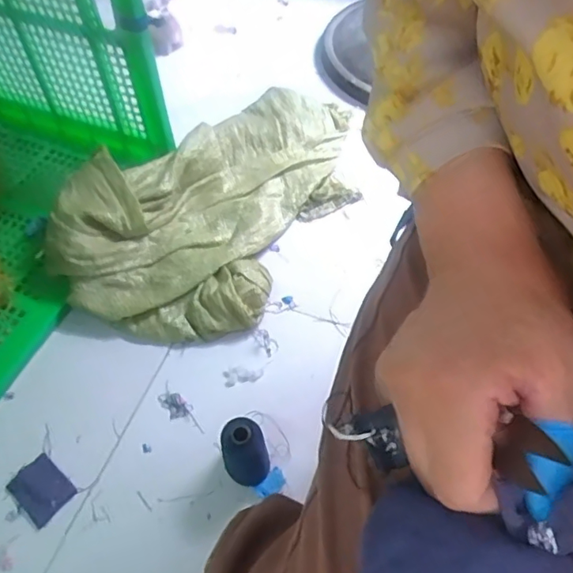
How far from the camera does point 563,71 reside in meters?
0.174

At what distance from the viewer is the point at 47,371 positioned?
32.19 inches

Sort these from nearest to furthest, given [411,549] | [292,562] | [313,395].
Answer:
[411,549] → [292,562] → [313,395]

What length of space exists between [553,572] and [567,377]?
71 mm

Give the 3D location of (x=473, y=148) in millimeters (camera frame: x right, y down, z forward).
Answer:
(91, -67, 264)

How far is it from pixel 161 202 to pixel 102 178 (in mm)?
108

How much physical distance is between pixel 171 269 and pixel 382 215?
39.7cm

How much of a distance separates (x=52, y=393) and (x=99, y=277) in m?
0.185

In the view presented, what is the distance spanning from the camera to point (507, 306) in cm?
21.5

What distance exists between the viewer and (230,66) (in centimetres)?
131.2

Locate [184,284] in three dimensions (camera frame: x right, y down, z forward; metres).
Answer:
(-0.159, -0.002, 0.858)

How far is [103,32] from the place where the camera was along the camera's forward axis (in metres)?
0.889

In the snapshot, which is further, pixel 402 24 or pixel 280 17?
pixel 280 17

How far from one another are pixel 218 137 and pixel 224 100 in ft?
1.113

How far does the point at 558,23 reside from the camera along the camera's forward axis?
17.4 centimetres

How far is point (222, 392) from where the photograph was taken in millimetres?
792

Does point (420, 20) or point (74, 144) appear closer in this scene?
point (420, 20)

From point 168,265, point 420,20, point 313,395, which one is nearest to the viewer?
point 420,20

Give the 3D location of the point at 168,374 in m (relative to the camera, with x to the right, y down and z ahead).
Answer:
(-0.177, 0.133, 0.819)

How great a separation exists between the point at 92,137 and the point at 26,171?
0.139 m

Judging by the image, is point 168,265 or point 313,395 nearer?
point 313,395

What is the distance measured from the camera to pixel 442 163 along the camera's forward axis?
0.887ft

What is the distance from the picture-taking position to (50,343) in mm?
844
